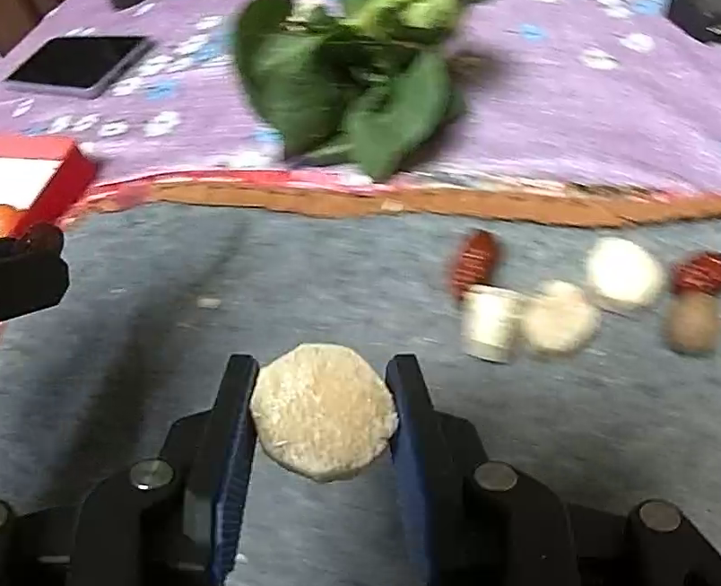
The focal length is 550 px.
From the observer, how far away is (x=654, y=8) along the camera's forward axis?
303 mm

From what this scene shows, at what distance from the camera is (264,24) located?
24.5 cm

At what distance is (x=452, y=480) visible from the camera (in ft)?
0.264

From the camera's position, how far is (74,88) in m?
0.364

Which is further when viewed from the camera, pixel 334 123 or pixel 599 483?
pixel 334 123

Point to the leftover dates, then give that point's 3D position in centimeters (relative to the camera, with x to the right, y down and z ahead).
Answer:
[475, 259], at (4.2, -1.2, 19.8)

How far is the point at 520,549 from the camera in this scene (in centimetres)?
6.4

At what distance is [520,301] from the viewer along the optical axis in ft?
0.615

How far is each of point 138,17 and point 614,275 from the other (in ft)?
1.508

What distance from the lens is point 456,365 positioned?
19.1 cm

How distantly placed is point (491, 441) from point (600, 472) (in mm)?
38

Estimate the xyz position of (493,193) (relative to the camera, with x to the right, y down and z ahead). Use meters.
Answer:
(0.056, -0.041, 0.224)

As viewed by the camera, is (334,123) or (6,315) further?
(334,123)

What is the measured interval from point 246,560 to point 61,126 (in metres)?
0.334

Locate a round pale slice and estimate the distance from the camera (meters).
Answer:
(323, 425), 0.099 meters

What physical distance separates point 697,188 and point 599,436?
126 millimetres

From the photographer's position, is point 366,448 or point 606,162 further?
point 606,162

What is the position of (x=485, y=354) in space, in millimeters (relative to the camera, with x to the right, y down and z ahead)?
(42, 21, 182)

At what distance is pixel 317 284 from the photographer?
22.0cm
